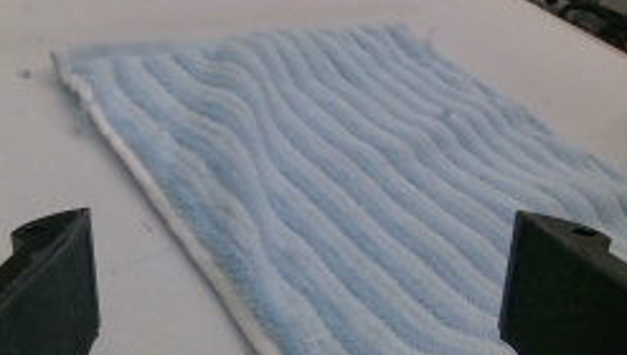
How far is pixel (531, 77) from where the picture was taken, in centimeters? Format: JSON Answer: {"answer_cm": 43}
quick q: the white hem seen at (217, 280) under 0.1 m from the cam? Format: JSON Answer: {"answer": false}
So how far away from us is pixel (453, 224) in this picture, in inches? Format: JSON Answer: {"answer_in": 10}
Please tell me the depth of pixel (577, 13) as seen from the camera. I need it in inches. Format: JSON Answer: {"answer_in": 140}
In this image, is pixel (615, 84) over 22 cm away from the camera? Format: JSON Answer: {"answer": true}
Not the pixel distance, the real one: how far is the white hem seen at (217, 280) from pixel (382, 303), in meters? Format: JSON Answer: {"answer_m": 0.06}
